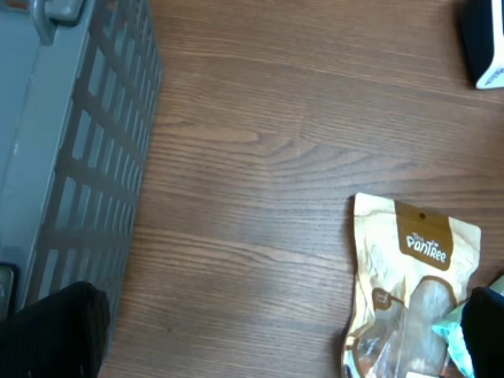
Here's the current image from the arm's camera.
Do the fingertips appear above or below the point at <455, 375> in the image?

The fingertips appear above the point at <455, 375> in the image.

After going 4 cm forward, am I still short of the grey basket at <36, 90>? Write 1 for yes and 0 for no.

1

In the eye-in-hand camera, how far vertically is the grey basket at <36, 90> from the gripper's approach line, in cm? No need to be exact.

Moving 3 cm up aligns it.

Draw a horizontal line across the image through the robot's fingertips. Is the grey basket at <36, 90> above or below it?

In the image, the grey basket at <36, 90> is above the robot's fingertips.

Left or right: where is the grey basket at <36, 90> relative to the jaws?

Left, judging by the image.

